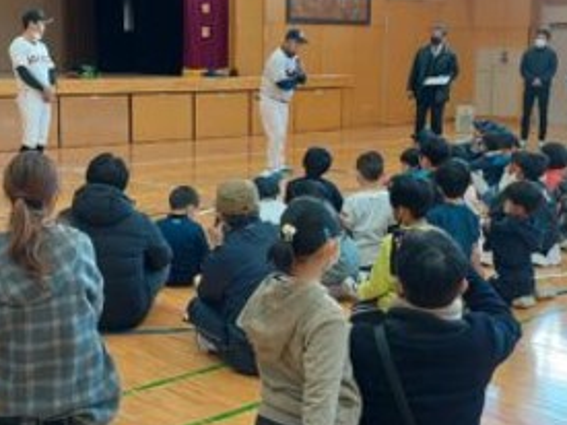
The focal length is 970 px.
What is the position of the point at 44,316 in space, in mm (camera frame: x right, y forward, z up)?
(-773, 3108, -337)

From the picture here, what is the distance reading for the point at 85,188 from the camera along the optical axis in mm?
4390

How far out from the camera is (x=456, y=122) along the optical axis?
17.3 meters

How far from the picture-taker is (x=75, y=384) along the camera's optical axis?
322 centimetres

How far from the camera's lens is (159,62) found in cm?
1542

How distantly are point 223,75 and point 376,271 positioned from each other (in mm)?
10988

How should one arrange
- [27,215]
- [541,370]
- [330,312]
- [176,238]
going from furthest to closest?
[176,238] > [541,370] > [27,215] > [330,312]

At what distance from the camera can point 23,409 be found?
319 cm

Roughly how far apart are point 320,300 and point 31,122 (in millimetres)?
8176

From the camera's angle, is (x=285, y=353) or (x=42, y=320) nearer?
(x=285, y=353)

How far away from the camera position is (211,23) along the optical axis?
49.1 ft

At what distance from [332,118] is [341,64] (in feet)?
3.76

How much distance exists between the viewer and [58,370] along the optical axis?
3187 millimetres

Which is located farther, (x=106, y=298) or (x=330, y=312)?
(x=106, y=298)

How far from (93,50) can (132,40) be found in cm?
150

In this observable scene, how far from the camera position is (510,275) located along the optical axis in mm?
5307

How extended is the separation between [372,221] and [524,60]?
30.0 ft

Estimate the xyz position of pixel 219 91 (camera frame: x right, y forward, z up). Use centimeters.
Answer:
(-94, 1414, 176)

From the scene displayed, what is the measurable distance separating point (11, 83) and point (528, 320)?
8869mm

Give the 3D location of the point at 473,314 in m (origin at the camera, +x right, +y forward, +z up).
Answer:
(0.51, 2.65, -0.27)

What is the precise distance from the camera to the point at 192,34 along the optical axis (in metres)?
14.7

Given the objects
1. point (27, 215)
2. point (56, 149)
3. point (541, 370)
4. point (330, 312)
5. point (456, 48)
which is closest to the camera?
point (330, 312)
